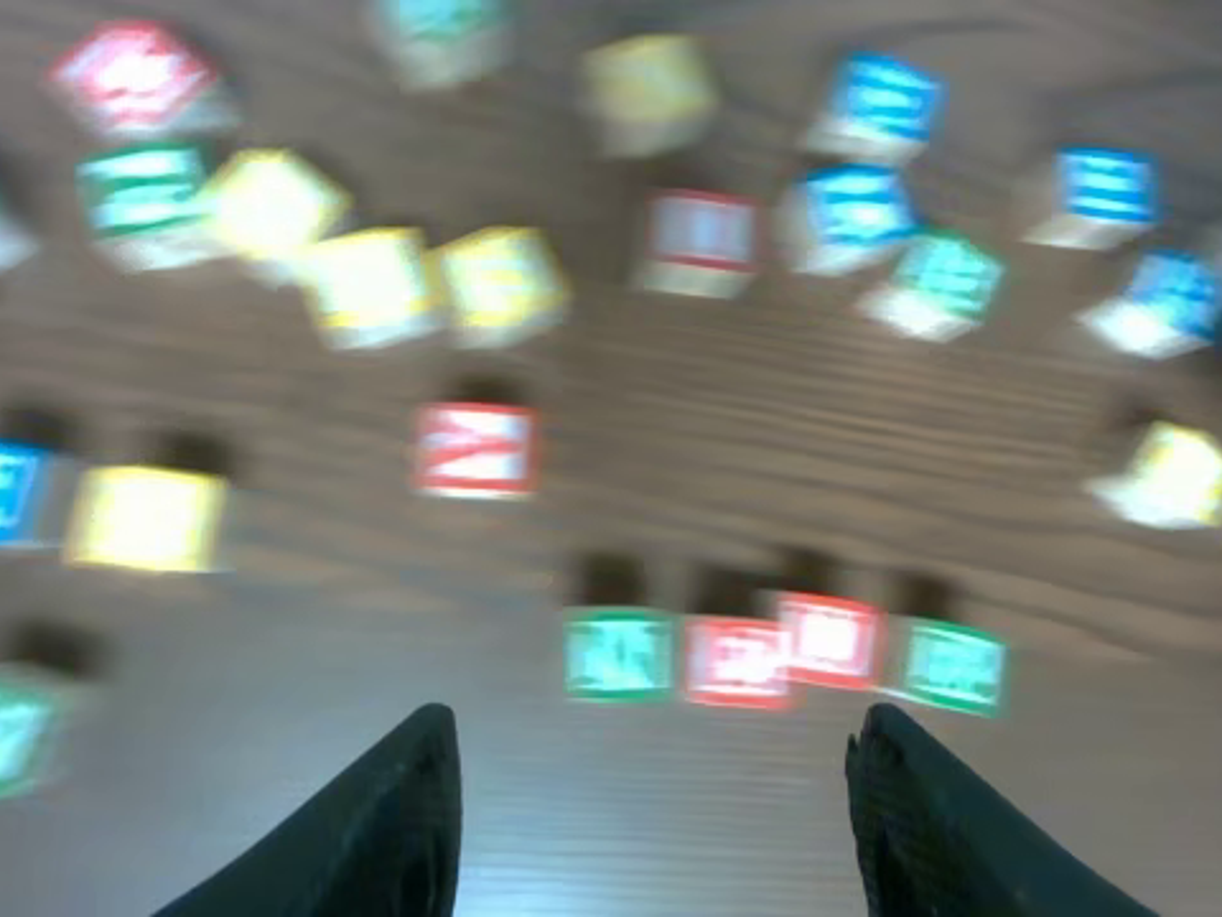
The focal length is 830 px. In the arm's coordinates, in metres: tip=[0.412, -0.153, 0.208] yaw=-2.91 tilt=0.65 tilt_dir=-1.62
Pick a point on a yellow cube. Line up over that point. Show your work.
Yellow cube: pixel (148, 510)
Where the gripper would land: (522, 641)
Gap right in the image ≈ -0.119 m
Gap up in the image ≈ 0.040 m
Image right, in the arm's axes = (cos(yaw), sin(yaw)) = (cos(-2.91), sin(-2.91)) = (-0.973, -0.230)
Image up, in the arm's axes = (-sin(yaw), cos(yaw)) = (0.230, -0.973)
Move = gap right * image right + gap up * image up = -0.119 * (-0.973, -0.230) + 0.040 * (0.230, -0.973) = (0.125, -0.012) m
Target = tip + move = (0.412, -0.153) + (0.125, -0.012) = (0.537, -0.165) m
Distance to move = sqrt(0.125^2 + (-0.012)^2) = 0.126 m
Lined up to begin with (within 0.02 m)? 0.126 >= 0.02, so no
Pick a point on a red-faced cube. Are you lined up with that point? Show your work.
Red-faced cube: pixel (477, 436)
Where the gripper would land: (522, 641)
Gap right in the image ≈ -0.020 m
Gap up in the image ≈ 0.068 m
Image right, in the arm's axes = (cos(yaw), sin(yaw)) = (cos(-2.91), sin(-2.91)) = (-0.973, -0.230)
Image up, in the arm's axes = (-sin(yaw), cos(yaw)) = (0.230, -0.973)
Move = gap right * image right + gap up * image up = -0.020 * (-0.973, -0.230) + 0.068 * (0.230, -0.973) = (0.035, -0.062) m
Target = tip + move = (0.412, -0.153) + (0.035, -0.062) = (0.447, -0.215) m
Distance to move = sqrt(0.035^2 + (-0.062)^2) = 0.071 m
Lined up (within 0.02 m)? 0.071 >= 0.02, so no
